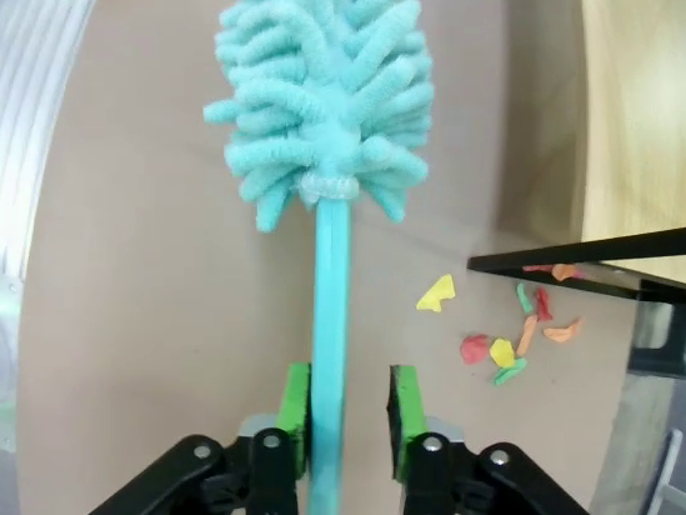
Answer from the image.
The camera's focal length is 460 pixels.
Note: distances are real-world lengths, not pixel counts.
Operator: How long would a straight line from pixel (80, 369) to pixel (640, 441) be?
Robot: approx 142.1 cm
Operator: Looking at this photo, what's the depth of pixel (511, 471)?
Robot: The depth is 9.0 cm.
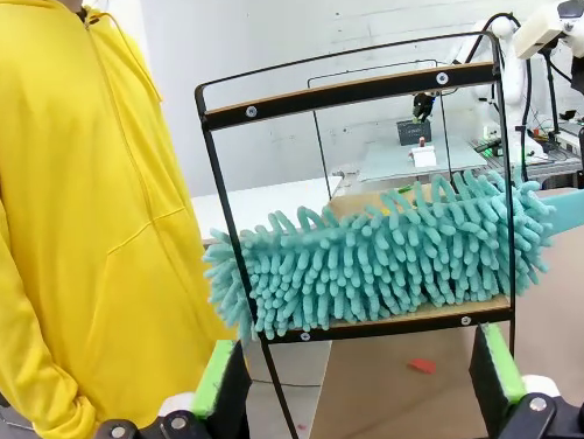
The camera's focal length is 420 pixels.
Operator: How long would a straight line from the yellow hoodie seen at (55, 196) to the teal duster seen at (382, 250) be?
Robot: approx 37.8 cm
Operator: Looking at this photo, what's the depth of the yellow hoodie seen at (55, 196)?
Robot: The depth is 44.1 cm.
